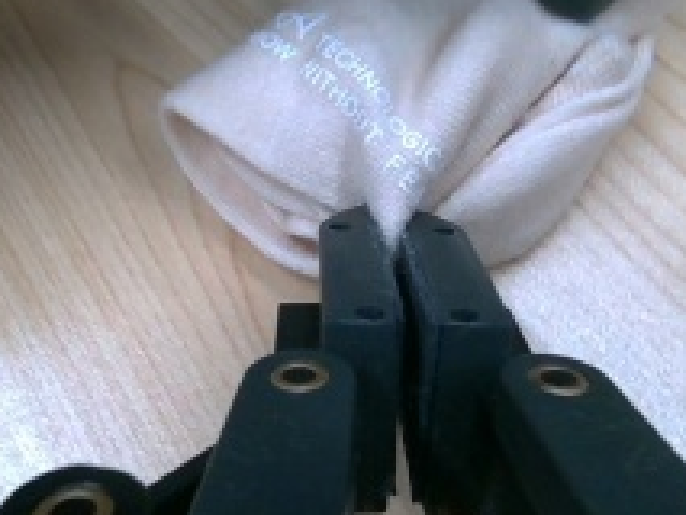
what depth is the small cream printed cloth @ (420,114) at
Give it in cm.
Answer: roughly 9.1 centimetres
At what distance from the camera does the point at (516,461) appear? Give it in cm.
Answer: roughly 6.3 centimetres
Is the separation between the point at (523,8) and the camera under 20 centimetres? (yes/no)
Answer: yes
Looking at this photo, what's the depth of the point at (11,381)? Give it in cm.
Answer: roughly 11.1 centimetres
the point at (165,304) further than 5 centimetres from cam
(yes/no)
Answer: yes
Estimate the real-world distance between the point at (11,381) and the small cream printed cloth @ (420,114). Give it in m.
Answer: roughly 0.077 metres
